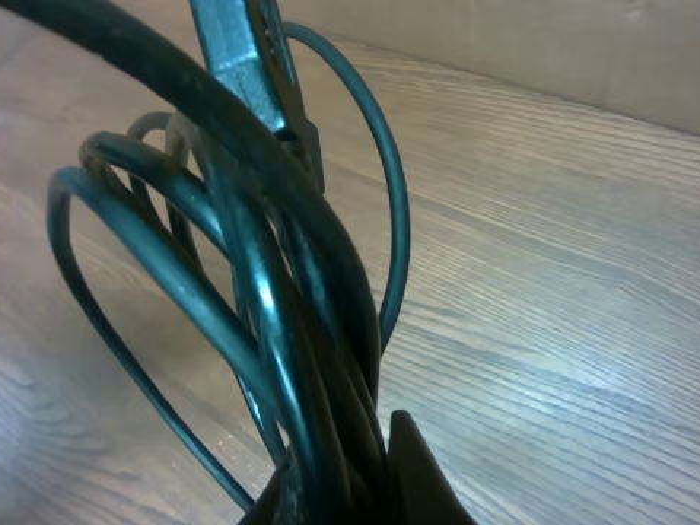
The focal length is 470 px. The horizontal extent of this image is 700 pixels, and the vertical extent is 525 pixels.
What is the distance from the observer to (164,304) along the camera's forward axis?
0.53m

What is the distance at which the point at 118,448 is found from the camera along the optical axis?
483 millimetres

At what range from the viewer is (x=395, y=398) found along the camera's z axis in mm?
421

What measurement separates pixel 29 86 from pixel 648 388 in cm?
91.5

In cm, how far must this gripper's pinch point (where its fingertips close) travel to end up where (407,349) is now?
34.7

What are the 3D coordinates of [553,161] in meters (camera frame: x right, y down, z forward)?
(0.204, -0.101, 0.460)

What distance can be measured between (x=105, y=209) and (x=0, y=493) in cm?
58.4

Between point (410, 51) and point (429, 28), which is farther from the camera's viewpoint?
point (410, 51)

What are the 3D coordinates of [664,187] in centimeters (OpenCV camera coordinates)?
(29.1, -7.0, 41.9)

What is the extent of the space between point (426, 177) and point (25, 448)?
511mm

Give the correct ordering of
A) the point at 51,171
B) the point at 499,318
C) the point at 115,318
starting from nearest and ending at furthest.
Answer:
the point at 499,318
the point at 115,318
the point at 51,171

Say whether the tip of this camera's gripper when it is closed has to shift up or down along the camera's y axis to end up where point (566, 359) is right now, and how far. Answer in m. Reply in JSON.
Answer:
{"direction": "down", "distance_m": 0.048}

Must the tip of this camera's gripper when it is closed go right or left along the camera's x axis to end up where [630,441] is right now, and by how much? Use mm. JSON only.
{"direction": "right", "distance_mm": 215}

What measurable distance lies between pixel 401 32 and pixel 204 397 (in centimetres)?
44.9

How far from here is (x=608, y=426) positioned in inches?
14.34

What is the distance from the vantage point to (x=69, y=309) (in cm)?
56.8

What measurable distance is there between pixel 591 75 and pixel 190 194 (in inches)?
18.68

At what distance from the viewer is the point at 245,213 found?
0.07 meters

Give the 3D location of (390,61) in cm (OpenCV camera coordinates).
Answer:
(4.9, -24.2, 56.7)

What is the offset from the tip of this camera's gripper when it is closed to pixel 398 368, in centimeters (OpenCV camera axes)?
(4.0, 6.2, 33.6)

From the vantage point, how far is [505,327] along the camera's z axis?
416 millimetres

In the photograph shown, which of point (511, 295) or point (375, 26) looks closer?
point (511, 295)

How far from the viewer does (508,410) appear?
390 millimetres

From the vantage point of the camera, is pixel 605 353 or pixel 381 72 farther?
pixel 381 72

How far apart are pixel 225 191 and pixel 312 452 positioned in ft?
0.14

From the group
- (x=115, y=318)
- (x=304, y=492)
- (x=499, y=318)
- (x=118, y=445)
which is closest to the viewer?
(x=304, y=492)

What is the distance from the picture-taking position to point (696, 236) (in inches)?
15.56
